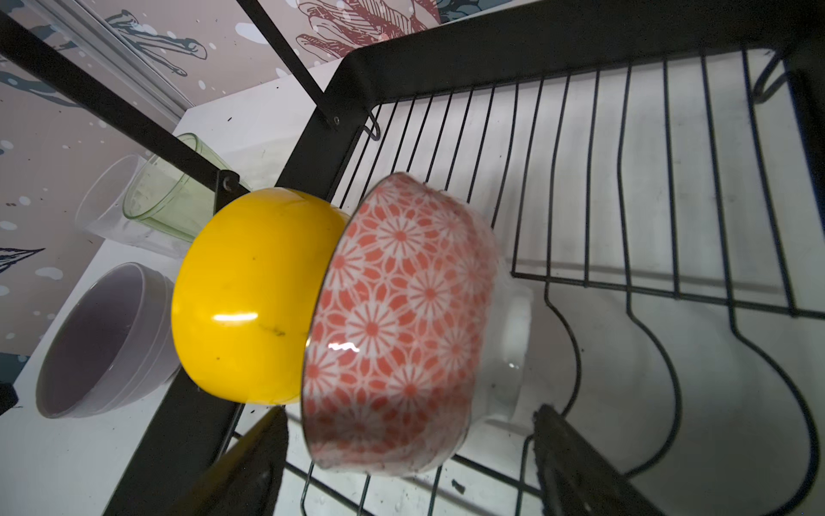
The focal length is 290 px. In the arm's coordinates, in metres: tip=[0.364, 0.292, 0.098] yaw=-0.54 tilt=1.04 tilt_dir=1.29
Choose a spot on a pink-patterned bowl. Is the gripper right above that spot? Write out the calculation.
Pink-patterned bowl: pixel (402, 313)
Spot straight below the gripper: (408, 418)
Gap right in the picture ≈ 0.011 m (measured parallel to the ground, though from here the point appears left of the landing spot)
Gap up in the picture ≈ 0.023 m
Picture right, in the arm's axes = (cos(yaw), sin(yaw)) = (cos(-0.54), sin(-0.54)) = (0.858, -0.514)
Picture up, in the arm's axes = (-sin(yaw), cos(yaw)) = (0.514, 0.858)
Move = gap right · picture right + gap up · picture up = 0.011 · (0.858, -0.514) + 0.023 · (0.514, 0.858) = (0.021, 0.014) m
Goal = tip + move = (0.364, 0.292) + (0.021, 0.014) = (0.385, 0.306) m
Length of the move = √(0.021² + 0.014²) = 0.025 m
Lined up (within 0.02 m)? 0.025 ≥ 0.02, so no
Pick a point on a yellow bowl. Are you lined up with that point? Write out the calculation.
Yellow bowl: pixel (249, 295)
Spot straight below the gripper: (408, 418)
Gap right in the picture ≈ -0.059 m
Gap up in the picture ≈ 0.042 m
Picture right, in the arm's axes = (cos(yaw), sin(yaw)) = (cos(-0.54), sin(-0.54)) = (0.858, -0.514)
Picture up, in the arm's axes = (-sin(yaw), cos(yaw)) = (0.514, 0.858)
Move = gap right · picture right + gap up · picture up = -0.059 · (0.858, -0.514) + 0.042 · (0.514, 0.858) = (-0.029, 0.066) m
Goal = tip + move = (0.364, 0.292) + (-0.029, 0.066) = (0.335, 0.358) m
Length of the move = √((-0.029)² + 0.066²) = 0.072 m
Lined up (within 0.02 m)? 0.072 ≥ 0.02, so no
